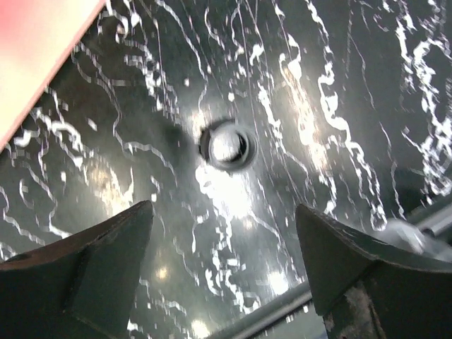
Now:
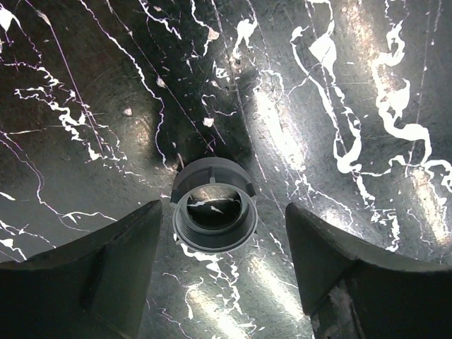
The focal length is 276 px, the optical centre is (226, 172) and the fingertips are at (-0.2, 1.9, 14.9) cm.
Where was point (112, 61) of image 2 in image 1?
[185, 52]
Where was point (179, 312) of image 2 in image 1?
[186, 244]
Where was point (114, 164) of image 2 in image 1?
[170, 116]
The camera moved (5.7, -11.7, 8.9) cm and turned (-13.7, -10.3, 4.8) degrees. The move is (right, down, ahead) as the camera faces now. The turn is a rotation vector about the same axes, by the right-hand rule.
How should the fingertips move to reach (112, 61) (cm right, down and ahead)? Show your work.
In image 1: (185, 52)
Lens distortion: small
Corrected for the turn = (185, 52) rotated by (13.7, 10.3, -4.8) degrees = (219, -32)
Shift in x = 219 - 112 = 107 px
Pixels from centre = 219 - 226 = -7 px
Depth = (focal length * move right - pixels from centre * move ahead) / shift = (276 * 5.7 - (-7) * 8.9) / 107 = (1573.2 - (-62.3)) / 107 = 1635.5 / 107 = 15.3 cm
Right of the camera = (x - centre x) * depth / focal length = (112 - 226) * 15.3 / 276 = -6.3 cm
Down from the camera = (y - centre y) * depth / focal length = (61 - 172) * 15.3 / 276 = -6.2 cm
From the fingertips = (right, down, depth) - fingertips = (-6.3, -6.2, 15.3) - (-0.2, 1.9, 14.9) = (-6.1, -8.1, 0.4) cm
Between the fingers? no
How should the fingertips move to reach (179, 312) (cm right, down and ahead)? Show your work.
In image 1: (186, 244)
Lens distortion: small
Corrected for the turn = (186, 244) rotated by (13.7, 10.3, -4.8) degrees = (240, 177)
Shift in y = 177 - 312 = -135 px
Pixels from centre = 177 - 172 = 5 px
Depth = (focal length * move down - pixels from centre * move ahead) / shift = (276 * (-11.7) - 5 * 8.9) / (-135) = (-3229.2 - 44.5) / (-135) = -3273.7 / (-135) = 24.2 cm
Right of the camera = (x - centre x) * depth / focal length = (179 - 226) * 24.2 / 276 = -4.1 cm
Down from the camera = (y - centre y) * depth / focal length = (312 - 172) * 24.2 / 276 = 12.3 cm
From the fingertips = (right, down, depth) - fingertips = (-4.1, 12.3, 24.2) - (-0.2, 1.9, 14.9) = (-3.9, 10.4, 9.3) cm
Between the fingers? no
